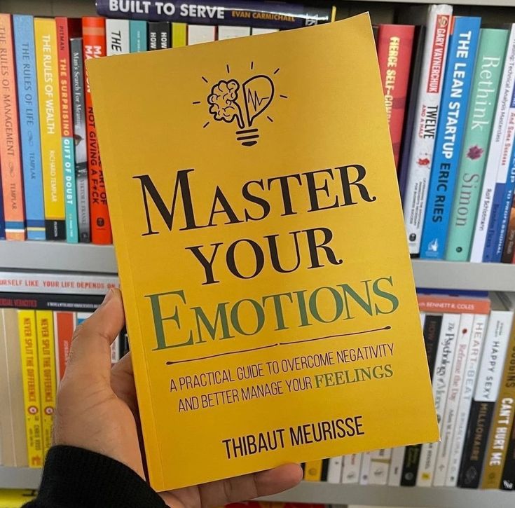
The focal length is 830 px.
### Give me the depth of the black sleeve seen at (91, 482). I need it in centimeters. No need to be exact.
51 centimeters

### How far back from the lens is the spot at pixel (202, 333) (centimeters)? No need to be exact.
51 centimeters

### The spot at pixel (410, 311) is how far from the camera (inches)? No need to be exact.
20 inches

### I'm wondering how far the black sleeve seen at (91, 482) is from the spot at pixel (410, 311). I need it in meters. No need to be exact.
0.23 meters

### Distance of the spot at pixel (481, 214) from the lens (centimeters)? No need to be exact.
64 centimeters

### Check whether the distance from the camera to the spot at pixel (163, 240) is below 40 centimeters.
no

